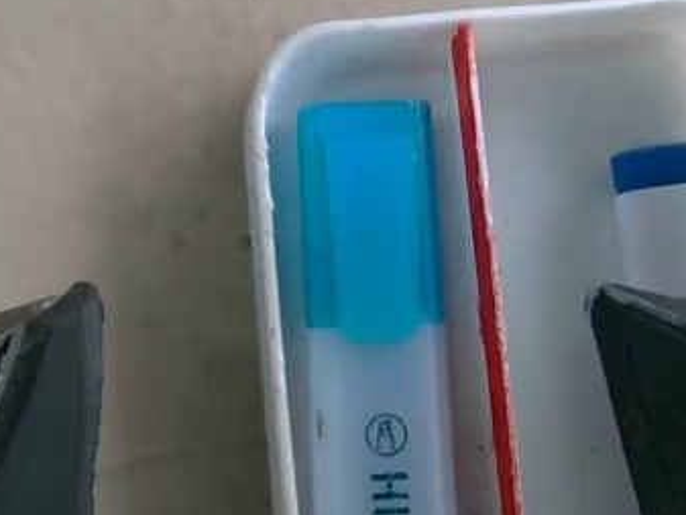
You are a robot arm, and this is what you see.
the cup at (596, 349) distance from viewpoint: Cup not visible
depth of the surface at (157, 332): 0.14 m
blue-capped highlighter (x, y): (367, 220)
